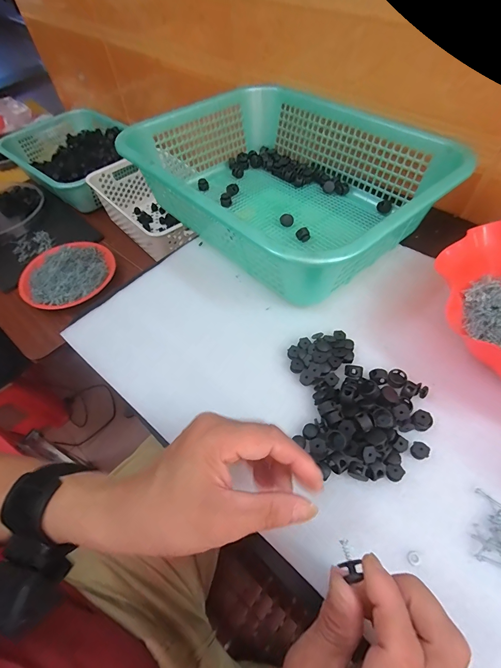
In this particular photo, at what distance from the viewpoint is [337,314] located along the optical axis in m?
0.373

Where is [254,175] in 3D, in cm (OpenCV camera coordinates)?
(0.6, -26.4, 55.7)

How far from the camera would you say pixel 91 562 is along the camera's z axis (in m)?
0.364

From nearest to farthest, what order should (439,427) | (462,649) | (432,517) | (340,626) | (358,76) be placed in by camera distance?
(462,649) < (340,626) < (432,517) < (439,427) < (358,76)

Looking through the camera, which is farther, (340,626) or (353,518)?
(353,518)

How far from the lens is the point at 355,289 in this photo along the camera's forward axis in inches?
15.54

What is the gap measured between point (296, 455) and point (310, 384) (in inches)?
4.75

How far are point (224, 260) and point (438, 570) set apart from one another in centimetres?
37.1

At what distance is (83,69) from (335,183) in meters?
0.983

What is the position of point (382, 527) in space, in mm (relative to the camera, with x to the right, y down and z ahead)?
(103, 151, 261)

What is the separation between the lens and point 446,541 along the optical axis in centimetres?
25.3

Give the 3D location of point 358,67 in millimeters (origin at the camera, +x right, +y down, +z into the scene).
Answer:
(157, -388, 487)

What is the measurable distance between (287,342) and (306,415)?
0.084 metres

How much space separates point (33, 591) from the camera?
20.4 centimetres

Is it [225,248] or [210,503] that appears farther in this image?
[225,248]

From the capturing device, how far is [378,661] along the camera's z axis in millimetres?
157

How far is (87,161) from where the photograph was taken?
912 millimetres

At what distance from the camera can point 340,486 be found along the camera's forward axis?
279 mm

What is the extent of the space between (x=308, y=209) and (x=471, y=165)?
20.2cm

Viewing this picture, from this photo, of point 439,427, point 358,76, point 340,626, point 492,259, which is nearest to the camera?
point 340,626

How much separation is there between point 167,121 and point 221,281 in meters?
0.268

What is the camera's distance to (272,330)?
371 mm

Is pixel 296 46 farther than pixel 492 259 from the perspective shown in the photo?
Yes
